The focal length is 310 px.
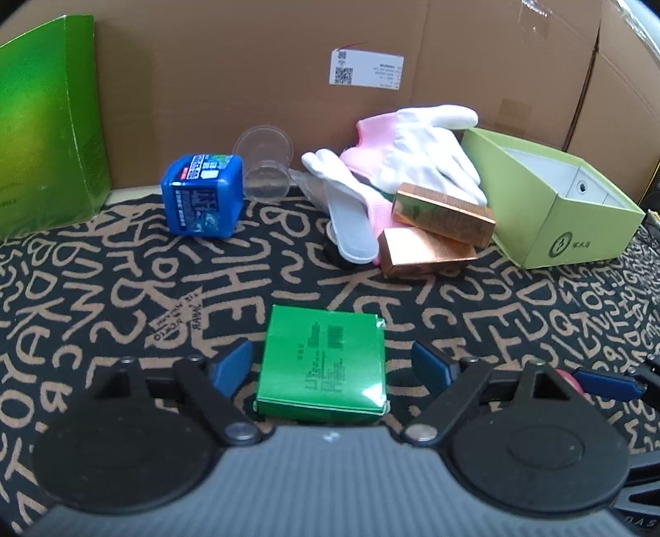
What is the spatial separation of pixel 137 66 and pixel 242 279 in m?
0.25

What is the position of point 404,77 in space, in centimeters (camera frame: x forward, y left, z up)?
(29.1, -8.2, 21.4)

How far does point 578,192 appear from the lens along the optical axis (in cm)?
39.6

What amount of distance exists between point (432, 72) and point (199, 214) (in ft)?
0.97

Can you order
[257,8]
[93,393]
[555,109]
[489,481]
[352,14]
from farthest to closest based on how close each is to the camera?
[555,109], [352,14], [257,8], [93,393], [489,481]

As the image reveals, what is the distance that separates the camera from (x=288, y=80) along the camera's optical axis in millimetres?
272

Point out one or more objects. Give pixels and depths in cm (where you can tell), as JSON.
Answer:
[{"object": "pale grey oval lid", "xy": [351, 231], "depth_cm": 22.4}, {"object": "clear plastic cup", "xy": [264, 169]}, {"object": "flat green cardboard box", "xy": [324, 366], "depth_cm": 13.8}, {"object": "tall bright green box", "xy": [45, 124]}, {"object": "blue plastic cube-shaped container", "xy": [202, 196], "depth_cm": 21.3}, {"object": "large brown corrugated carton", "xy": [248, 74], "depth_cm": 25.8}]

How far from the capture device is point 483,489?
40 millimetres

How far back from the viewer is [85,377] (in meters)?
0.13

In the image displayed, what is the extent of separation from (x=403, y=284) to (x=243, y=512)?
0.21 metres

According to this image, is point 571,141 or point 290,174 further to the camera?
point 571,141

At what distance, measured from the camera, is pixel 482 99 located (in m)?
0.32

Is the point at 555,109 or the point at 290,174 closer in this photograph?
the point at 290,174

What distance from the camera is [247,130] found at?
0.30 meters

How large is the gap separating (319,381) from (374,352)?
3.0cm

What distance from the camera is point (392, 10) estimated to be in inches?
9.12

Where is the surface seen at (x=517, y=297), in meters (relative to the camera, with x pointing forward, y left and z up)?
(0.236, -0.166, -0.026)

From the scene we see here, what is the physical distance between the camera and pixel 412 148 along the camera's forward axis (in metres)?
0.26
